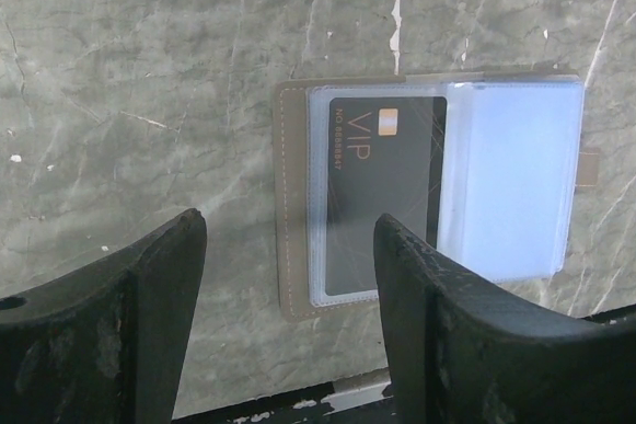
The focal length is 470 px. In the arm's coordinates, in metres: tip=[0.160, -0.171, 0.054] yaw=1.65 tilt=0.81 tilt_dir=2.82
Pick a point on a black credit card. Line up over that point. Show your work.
Black credit card: at (384, 128)
Where the gripper would land: (247, 188)
Offset right in the image ≈ 0.054 m
Offset up in the image ≈ 0.025 m
Image right, in the arm's axes = (cos(yaw), sin(yaw)) = (cos(1.65), sin(1.65)) = (-0.079, 0.997)
Image up, in the arm's axes = (-sin(yaw), cos(yaw)) = (-0.997, -0.079)
Move = offset right × image right + offset up × image up = 0.054 × (-0.079, 0.997) + 0.025 × (-0.997, -0.079) = (-0.029, 0.052) m
New position = tip + move = (0.160, -0.171) + (-0.029, 0.052) = (0.131, -0.119) m
Length of the move = √((-0.029)² + 0.052²) = 0.060 m
Lined up already (within 0.02 m)? 0.060 ≥ 0.02, so no
